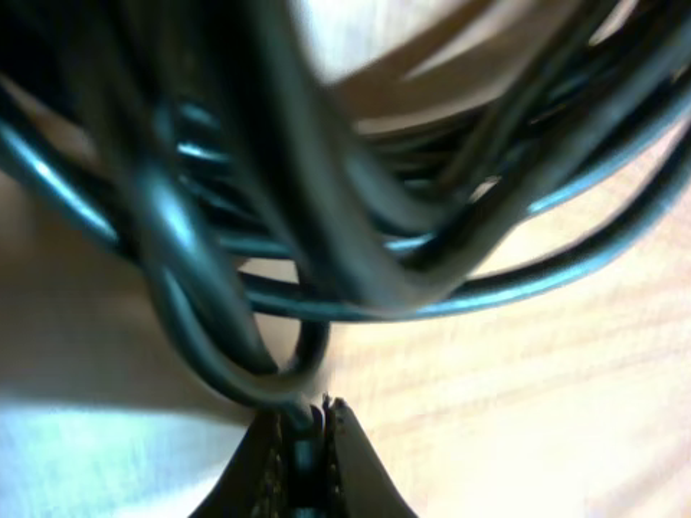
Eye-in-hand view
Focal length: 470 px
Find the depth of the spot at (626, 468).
36.5 cm

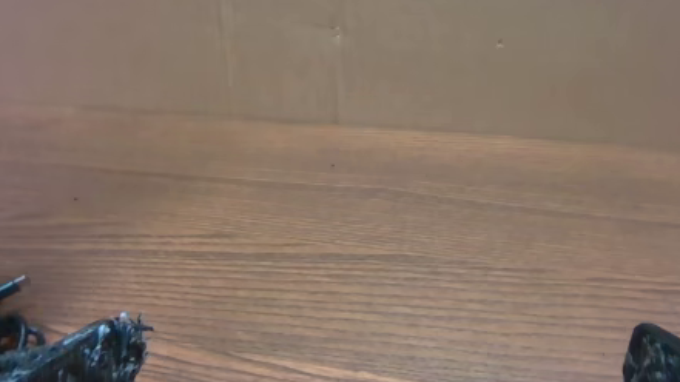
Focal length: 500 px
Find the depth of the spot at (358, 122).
63.1 cm

